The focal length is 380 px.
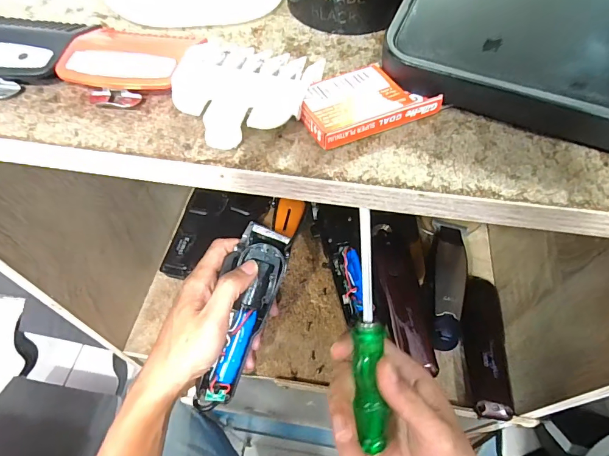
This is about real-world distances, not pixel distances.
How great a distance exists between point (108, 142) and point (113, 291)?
261mm

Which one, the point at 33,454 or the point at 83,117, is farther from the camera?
the point at 33,454

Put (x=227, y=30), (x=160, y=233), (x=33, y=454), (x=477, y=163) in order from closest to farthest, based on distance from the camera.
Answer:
(x=477, y=163) → (x=227, y=30) → (x=160, y=233) → (x=33, y=454)

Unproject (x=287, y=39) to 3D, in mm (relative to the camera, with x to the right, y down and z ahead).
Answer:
(-8, -85, 173)

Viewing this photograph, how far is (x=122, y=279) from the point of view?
0.366 metres

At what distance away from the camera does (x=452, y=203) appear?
0.126 m

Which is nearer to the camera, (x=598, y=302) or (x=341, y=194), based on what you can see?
(x=341, y=194)

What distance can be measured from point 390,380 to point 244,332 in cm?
16.3

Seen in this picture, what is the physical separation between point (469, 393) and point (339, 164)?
323 millimetres

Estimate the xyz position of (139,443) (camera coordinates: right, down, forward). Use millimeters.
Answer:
(-135, 177, 314)

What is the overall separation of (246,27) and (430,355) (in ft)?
1.056

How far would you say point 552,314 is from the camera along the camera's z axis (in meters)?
0.312

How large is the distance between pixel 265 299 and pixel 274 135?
0.826ft

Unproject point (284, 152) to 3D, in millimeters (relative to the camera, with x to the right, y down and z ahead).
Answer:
(-7, -26, 133)

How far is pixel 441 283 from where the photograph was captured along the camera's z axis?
0.396 m

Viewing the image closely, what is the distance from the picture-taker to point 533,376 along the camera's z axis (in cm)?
32.7

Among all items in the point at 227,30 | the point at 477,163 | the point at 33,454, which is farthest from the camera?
the point at 33,454

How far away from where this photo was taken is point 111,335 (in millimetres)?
357

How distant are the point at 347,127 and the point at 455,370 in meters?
0.331

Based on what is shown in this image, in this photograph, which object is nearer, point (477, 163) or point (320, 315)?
point (477, 163)

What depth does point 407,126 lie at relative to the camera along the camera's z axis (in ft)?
0.463

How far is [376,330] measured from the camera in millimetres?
264

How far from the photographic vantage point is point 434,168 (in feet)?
0.424
